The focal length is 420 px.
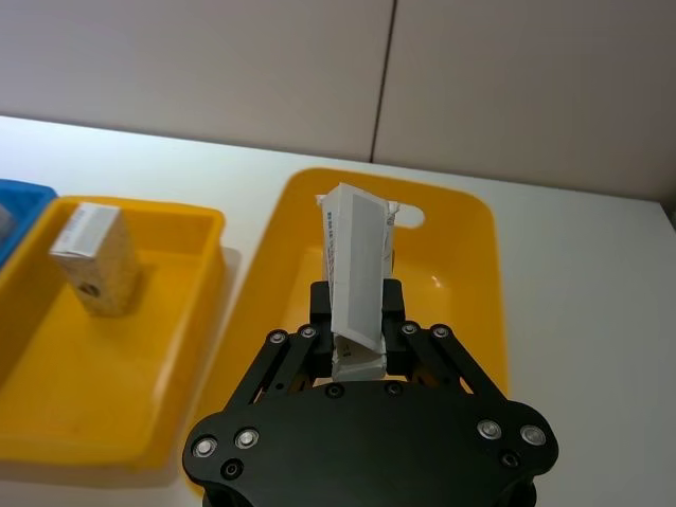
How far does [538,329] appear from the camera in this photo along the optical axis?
0.455 m

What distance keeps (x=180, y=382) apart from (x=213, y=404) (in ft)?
0.284

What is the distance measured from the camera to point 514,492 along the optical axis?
9.5cm

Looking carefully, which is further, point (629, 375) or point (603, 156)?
point (603, 156)

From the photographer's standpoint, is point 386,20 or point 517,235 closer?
point 386,20

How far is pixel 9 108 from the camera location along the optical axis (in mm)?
622

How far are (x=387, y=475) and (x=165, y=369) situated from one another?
27.1 centimetres

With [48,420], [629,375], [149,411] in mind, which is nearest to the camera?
[149,411]

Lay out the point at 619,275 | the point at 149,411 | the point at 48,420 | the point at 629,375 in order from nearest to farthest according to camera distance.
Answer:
1. the point at 149,411
2. the point at 48,420
3. the point at 629,375
4. the point at 619,275

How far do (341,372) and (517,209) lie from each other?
485 mm

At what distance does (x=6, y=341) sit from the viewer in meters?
0.368

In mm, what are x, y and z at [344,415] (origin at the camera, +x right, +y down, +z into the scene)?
(2, 43, 110)

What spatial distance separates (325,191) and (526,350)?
0.270 meters

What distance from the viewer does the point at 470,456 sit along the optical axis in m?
0.096

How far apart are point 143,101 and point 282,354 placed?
566 millimetres

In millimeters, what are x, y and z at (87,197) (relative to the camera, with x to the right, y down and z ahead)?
(-258, -58, 427)

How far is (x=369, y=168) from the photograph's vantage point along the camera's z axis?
601 mm

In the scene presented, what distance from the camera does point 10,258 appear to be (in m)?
0.376

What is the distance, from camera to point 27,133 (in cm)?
59.7

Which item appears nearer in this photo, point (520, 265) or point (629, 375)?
point (629, 375)

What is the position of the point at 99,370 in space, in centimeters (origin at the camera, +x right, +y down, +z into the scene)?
(-22.0, 10.8, 38.1)

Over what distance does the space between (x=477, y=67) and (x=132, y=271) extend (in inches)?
17.32

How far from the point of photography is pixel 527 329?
454 millimetres
